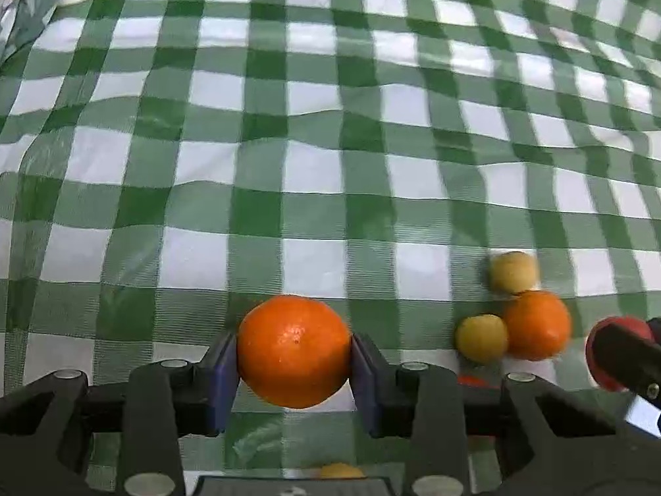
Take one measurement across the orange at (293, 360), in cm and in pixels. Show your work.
True size ≈ 3.4 cm
Edge pixels: (293, 296), (293, 409)
Apparent size = 409 - 296 = 113 px
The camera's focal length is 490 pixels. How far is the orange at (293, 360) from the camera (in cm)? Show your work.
Depth = focal length × true size / apparent size = 490 × 3.4 / 113 = 14.7 cm
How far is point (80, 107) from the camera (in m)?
0.268
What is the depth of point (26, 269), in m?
0.216
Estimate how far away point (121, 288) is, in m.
0.224
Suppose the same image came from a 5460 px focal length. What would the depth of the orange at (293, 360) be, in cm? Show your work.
Depth = focal length × true size / apparent size = 5460 × 3.4 / 113 = 164.3 cm
